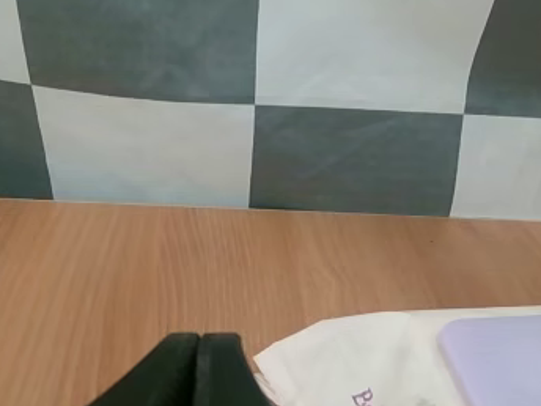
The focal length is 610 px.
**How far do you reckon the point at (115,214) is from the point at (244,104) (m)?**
0.121 m

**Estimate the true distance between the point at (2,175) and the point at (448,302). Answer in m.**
0.333 m

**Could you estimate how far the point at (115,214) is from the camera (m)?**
0.438 m

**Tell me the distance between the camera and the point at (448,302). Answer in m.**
0.378 m

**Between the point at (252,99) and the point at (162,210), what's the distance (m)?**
0.103 m

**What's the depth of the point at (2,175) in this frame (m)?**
0.458 m

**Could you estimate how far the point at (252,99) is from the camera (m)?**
0.432 m

